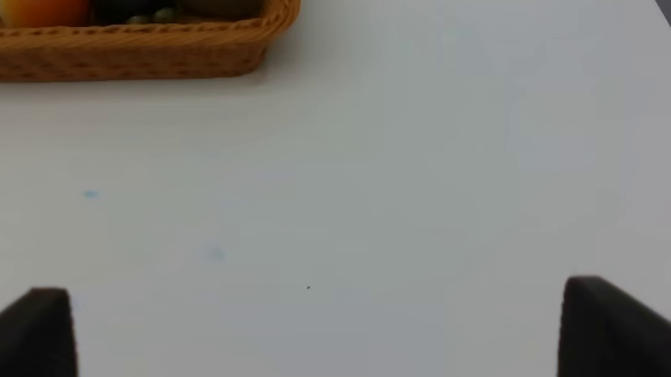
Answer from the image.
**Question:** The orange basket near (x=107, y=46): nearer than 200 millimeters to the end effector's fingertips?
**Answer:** No.

